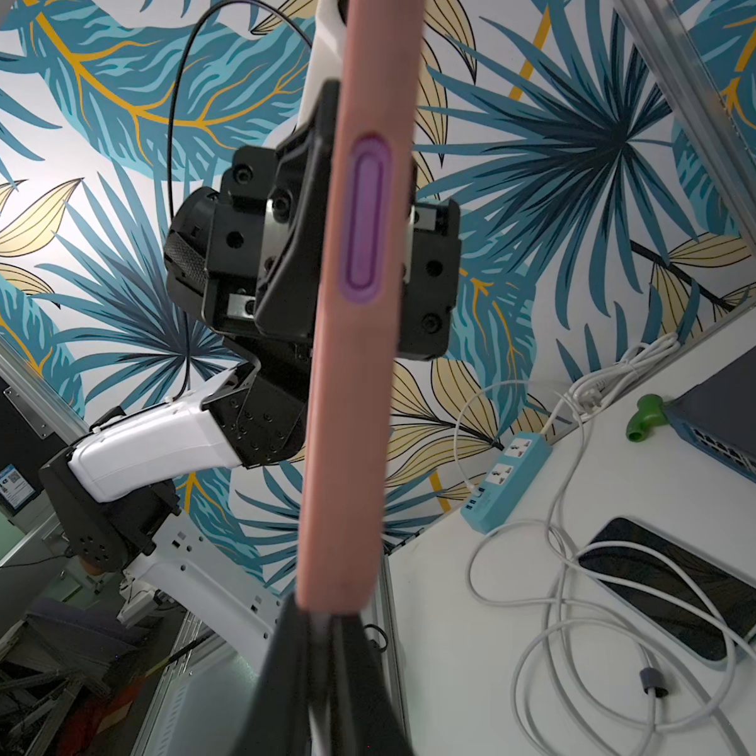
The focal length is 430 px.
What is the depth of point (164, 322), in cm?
69.8
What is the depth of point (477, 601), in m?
0.53
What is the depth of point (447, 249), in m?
0.18
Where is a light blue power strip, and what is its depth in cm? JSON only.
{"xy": [501, 489], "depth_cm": 60.0}
